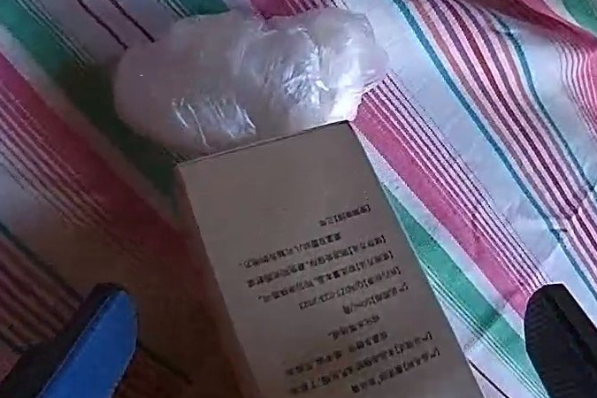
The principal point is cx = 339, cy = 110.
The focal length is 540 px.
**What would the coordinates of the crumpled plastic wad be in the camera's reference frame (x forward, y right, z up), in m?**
[0.138, -0.022, 0.013]

